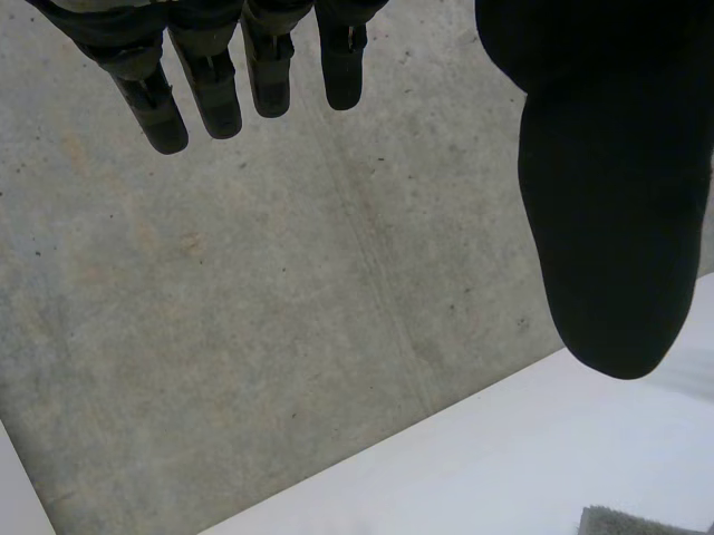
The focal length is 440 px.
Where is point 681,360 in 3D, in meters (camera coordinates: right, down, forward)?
(0.454, 0.126, 0.610)

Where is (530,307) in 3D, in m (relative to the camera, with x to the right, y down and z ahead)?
(0.306, 0.064, 0.775)

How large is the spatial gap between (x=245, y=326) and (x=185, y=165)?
25.8cm

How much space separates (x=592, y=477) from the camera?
1.617 feet

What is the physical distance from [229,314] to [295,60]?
0.411 meters

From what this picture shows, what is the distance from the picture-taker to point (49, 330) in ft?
2.021

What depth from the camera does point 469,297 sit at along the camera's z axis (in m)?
0.750

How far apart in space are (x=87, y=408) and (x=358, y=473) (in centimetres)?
40.9

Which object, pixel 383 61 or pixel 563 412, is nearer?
pixel 563 412

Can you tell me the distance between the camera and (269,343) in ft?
2.231

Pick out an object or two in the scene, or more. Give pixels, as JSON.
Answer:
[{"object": "thumbs", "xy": [602, 223]}]

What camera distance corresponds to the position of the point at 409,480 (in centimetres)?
61.3

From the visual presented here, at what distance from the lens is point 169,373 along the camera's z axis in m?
0.649

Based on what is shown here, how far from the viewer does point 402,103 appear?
725 millimetres

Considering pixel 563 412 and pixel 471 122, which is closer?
pixel 563 412

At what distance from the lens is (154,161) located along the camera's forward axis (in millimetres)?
643

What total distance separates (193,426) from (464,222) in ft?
1.779

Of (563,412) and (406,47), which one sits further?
(406,47)
